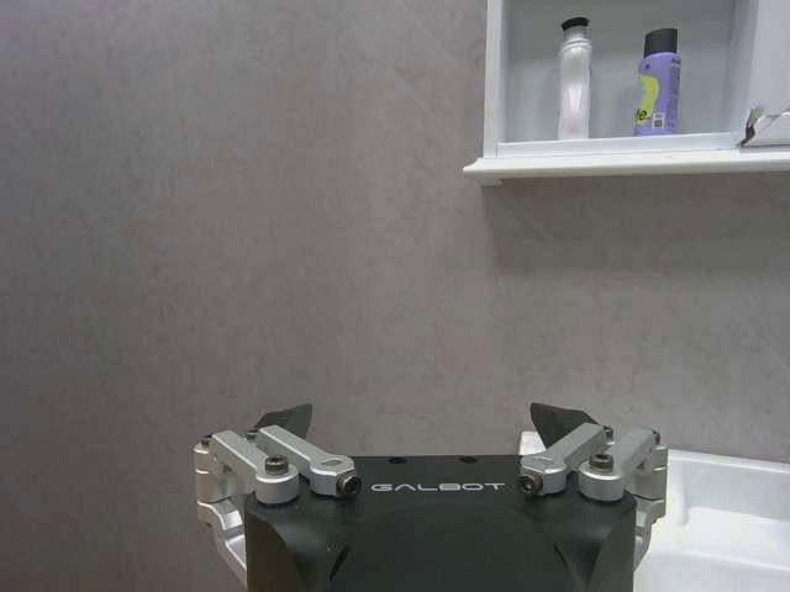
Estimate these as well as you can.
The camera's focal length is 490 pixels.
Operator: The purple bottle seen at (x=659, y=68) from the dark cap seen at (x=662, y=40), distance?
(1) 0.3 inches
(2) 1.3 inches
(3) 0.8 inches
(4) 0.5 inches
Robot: (2) 1.3 inches
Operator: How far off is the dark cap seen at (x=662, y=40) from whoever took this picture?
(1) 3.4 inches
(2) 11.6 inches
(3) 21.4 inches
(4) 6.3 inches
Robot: (3) 21.4 inches
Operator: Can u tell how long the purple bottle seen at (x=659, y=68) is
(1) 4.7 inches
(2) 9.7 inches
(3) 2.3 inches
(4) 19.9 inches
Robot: (1) 4.7 inches
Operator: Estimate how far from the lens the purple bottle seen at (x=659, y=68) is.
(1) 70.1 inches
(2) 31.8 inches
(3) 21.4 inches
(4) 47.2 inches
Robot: (3) 21.4 inches
